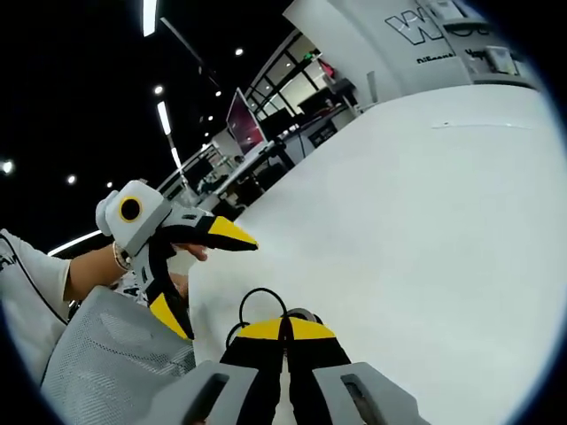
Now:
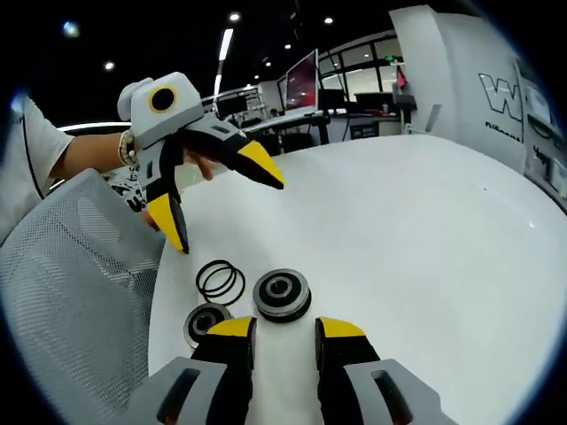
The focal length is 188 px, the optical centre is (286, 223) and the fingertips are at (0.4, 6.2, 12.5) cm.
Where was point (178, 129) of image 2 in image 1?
[155, 230]
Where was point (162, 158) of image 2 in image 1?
[151, 261]
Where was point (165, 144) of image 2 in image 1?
[149, 247]
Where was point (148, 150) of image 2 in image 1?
[138, 256]
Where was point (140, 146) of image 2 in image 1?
[129, 256]
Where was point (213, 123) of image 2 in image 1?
[181, 213]
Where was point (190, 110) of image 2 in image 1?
[157, 210]
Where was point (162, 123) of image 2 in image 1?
[139, 230]
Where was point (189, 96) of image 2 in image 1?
[151, 199]
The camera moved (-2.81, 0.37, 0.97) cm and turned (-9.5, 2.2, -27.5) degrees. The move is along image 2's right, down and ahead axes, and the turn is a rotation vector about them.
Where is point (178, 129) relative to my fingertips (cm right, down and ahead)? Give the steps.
Same point in image 1: (155, 230)
Lens distortion: too large to triangulate
Estimated depth ≈ 15.6 cm
Right of the camera ≈ -11.3 cm
Down from the camera ≈ -9.8 cm
From the fingertips = (right, down, depth) - fingertips = (-11.3, -9.8, 15.6) - (0.4, 6.2, 12.5) = (-11.7, -16.0, 3.1) cm
Between the fingers? no
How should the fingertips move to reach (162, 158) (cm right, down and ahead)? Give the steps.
Same point in image 1: (151, 261)
Lens distortion: too large to triangulate
Estimated depth ≈ 14.4 cm
Right of the camera ≈ -11.8 cm
Down from the camera ≈ -6.1 cm
From the fingertips = (right, down, depth) - fingertips = (-11.8, -6.1, 14.4) - (0.4, 6.2, 12.5) = (-12.2, -12.3, 1.9) cm
Between the fingers? no
